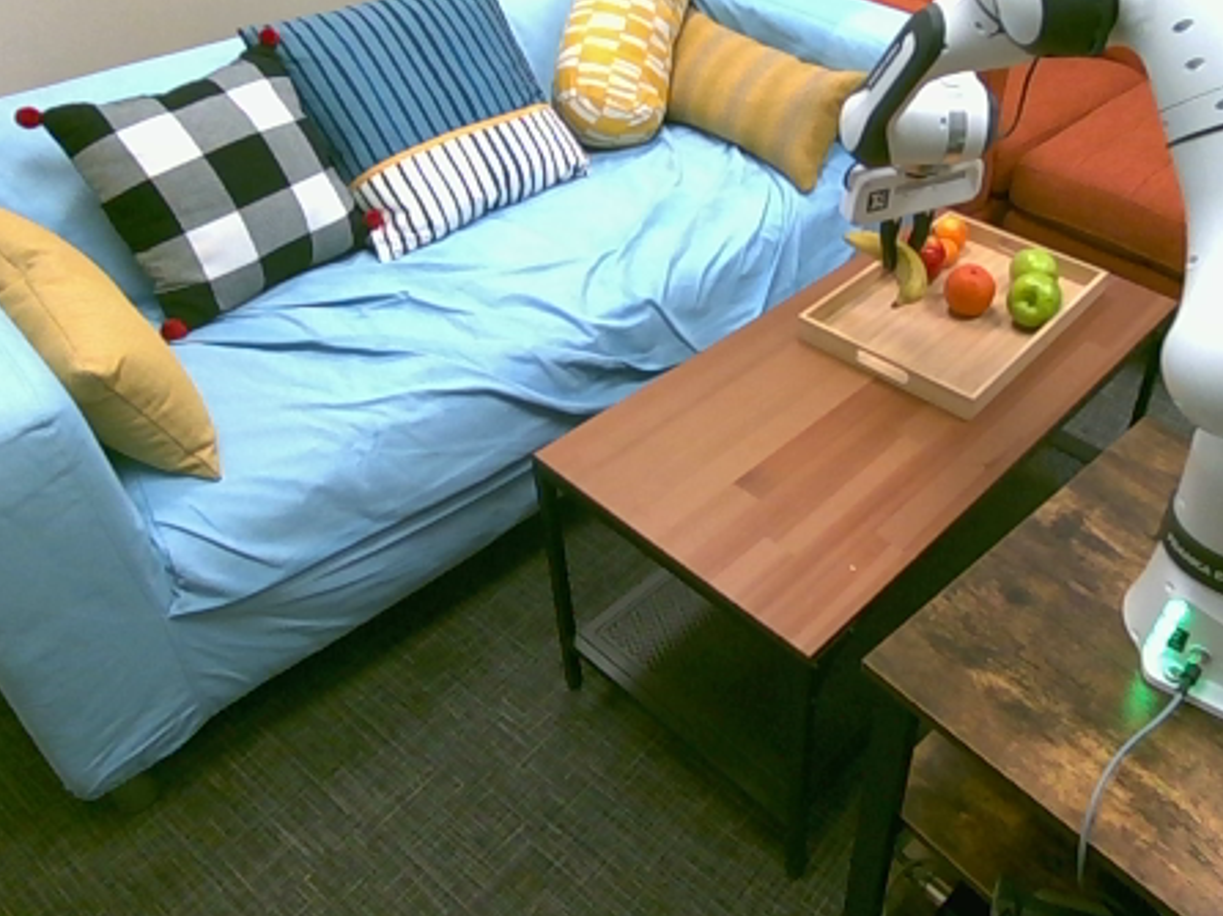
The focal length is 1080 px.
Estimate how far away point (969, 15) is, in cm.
103.8
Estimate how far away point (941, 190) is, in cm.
142.0
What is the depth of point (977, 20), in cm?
103.2
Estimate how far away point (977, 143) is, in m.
1.23
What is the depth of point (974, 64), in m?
1.07
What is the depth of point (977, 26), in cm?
103.4
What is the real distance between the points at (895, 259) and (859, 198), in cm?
13.9
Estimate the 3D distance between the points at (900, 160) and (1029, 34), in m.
0.24
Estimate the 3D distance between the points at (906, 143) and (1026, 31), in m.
0.23
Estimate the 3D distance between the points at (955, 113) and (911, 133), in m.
0.06
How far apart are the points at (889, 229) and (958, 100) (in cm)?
25.6
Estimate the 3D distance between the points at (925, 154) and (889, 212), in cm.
18.5
